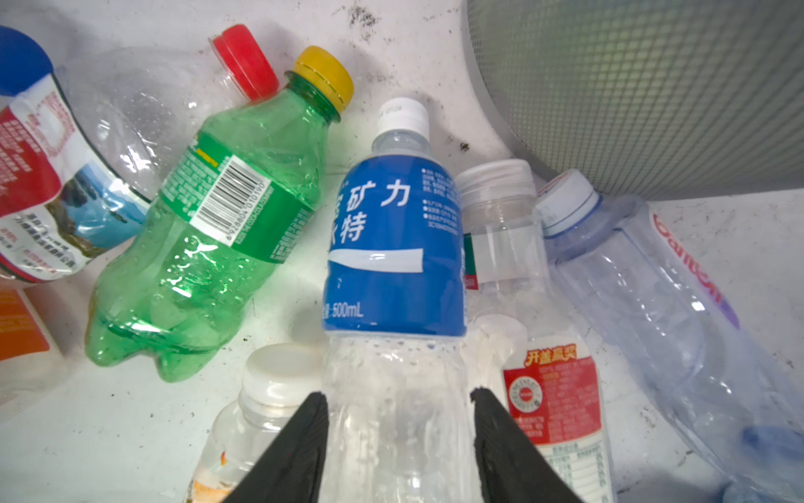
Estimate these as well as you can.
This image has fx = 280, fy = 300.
On the image's horizontal axis, does the green bottle located at 208,243 fall left or right of the blue-labelled bottle located at 394,243?

left

moving the gripper 2 centimetres forward: do the fingertips end up short of the blue-labelled bottle located at 394,243? True or false?

true

